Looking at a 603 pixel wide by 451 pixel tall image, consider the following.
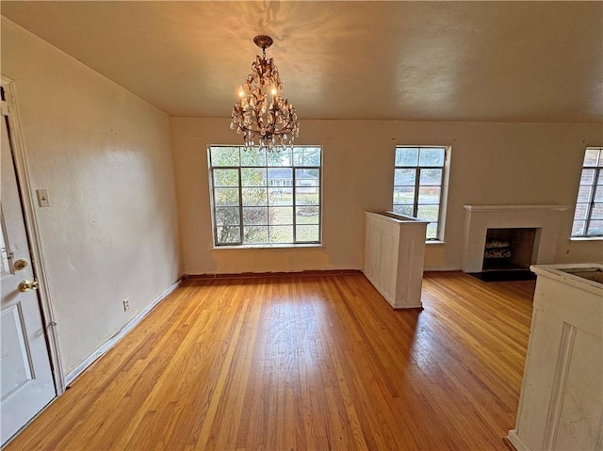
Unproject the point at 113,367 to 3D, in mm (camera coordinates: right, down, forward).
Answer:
(-1532, 1160, 2066)

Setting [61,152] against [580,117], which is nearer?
[61,152]

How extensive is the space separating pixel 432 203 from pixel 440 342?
2.53 metres

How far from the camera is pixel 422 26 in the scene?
154cm

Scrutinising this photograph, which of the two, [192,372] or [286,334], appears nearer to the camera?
[192,372]

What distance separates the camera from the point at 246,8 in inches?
54.1

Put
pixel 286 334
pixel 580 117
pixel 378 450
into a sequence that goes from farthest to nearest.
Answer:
pixel 580 117
pixel 286 334
pixel 378 450

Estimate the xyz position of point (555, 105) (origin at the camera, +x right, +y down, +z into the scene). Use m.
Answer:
(3.16, -1.49, 3.16)

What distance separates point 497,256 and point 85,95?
6.13 meters

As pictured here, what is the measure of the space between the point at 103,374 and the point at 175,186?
2.49 m

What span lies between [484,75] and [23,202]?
3.62 meters

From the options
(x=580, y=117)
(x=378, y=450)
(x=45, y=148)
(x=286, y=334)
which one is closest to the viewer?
(x=378, y=450)

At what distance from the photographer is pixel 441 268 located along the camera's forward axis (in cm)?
435

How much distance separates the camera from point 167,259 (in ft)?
11.4

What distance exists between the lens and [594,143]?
13.8 ft

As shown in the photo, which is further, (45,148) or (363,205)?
(363,205)

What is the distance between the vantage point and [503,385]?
188 centimetres

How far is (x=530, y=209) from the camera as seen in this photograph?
4199mm

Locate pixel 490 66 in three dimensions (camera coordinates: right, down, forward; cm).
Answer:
(153, -129, 205)

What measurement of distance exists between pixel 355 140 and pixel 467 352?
3.04 m

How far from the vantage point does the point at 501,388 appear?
185cm

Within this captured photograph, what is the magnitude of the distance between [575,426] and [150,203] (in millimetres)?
3806

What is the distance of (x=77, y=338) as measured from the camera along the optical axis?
1.97 m
